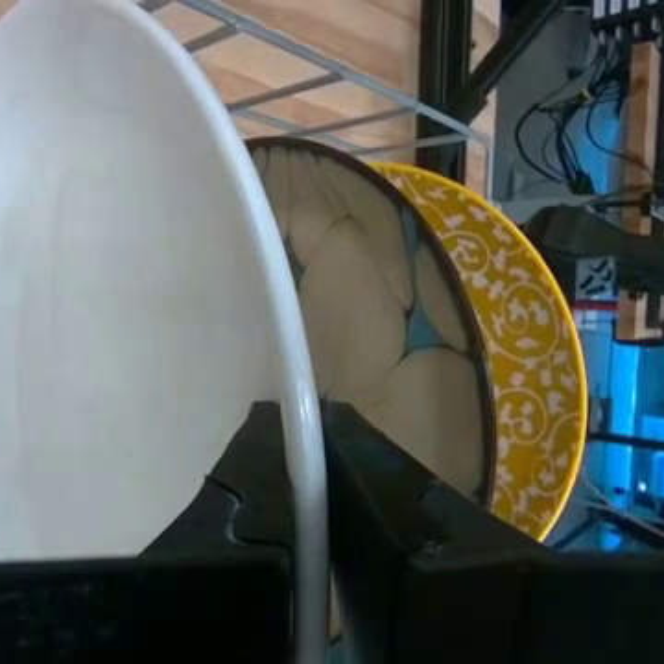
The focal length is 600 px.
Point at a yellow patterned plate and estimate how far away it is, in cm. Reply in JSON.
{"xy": [513, 292], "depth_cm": 25.0}
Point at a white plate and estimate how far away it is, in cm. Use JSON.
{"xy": [91, 380], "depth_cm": 17.8}
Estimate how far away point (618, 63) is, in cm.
167.6
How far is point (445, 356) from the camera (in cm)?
18.8
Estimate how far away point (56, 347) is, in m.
0.190
